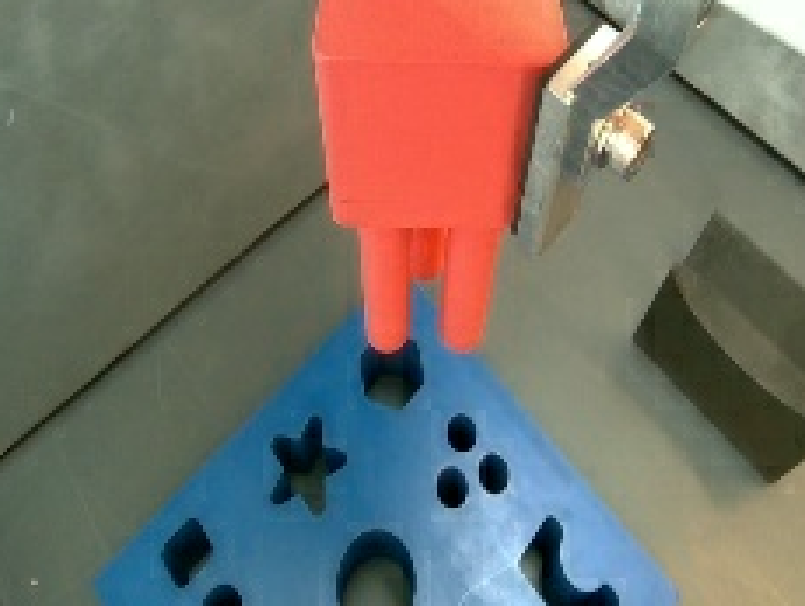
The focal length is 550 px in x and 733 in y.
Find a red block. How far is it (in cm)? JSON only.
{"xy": [432, 61], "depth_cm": 11.6}
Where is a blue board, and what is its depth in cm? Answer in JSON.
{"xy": [390, 548], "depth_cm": 33.3}
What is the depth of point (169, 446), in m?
0.378
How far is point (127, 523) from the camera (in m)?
0.355
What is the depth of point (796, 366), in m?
0.423
